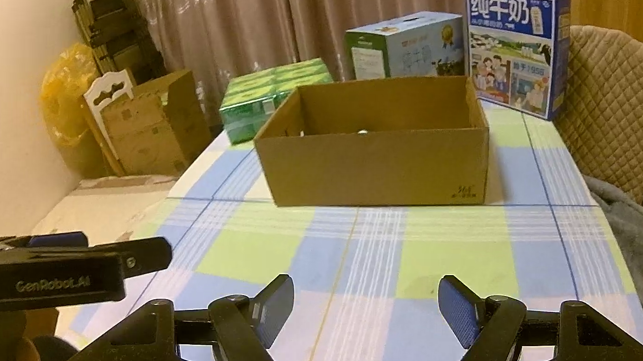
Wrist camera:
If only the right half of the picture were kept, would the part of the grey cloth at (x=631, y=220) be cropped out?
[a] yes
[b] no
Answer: b
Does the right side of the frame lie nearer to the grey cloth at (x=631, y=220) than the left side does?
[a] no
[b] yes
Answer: b
